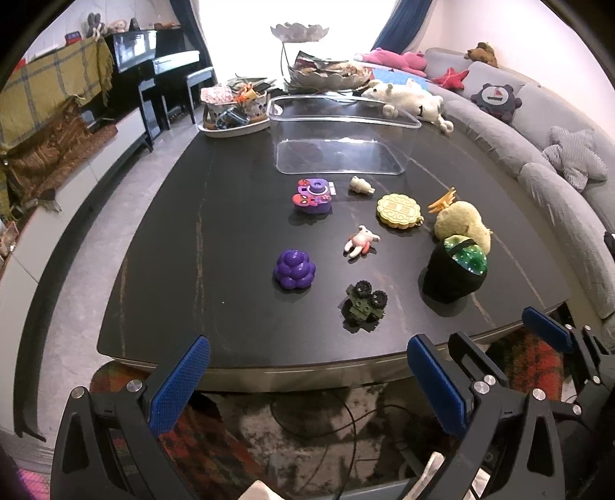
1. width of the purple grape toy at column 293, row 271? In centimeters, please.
Maybe 3.7 centimeters.
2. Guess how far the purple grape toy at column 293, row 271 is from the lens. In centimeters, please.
About 21.2 centimeters from the camera.
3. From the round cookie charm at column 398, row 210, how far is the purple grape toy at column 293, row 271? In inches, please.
About 6.3 inches apart.
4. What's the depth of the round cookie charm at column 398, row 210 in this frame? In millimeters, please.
It's 276 millimeters away.
